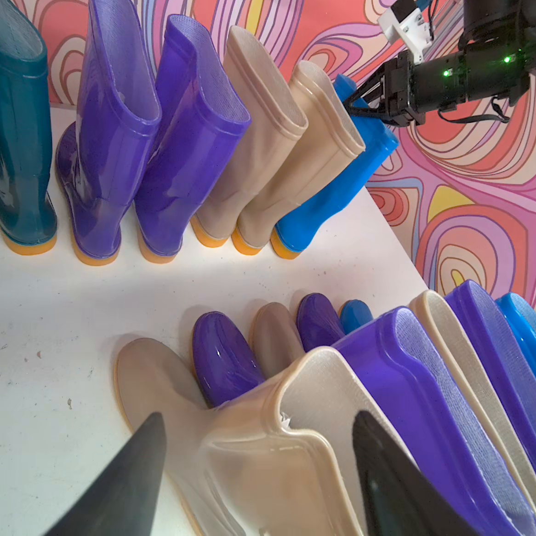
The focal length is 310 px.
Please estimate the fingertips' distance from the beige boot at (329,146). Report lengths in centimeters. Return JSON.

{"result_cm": 35.8}

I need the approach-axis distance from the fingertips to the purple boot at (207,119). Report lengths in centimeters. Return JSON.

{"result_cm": 23.6}

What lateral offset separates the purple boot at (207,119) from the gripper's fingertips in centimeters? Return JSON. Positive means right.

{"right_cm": -4.6}

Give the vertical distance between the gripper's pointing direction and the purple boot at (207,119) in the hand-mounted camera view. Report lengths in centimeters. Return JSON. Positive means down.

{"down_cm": -6.5}

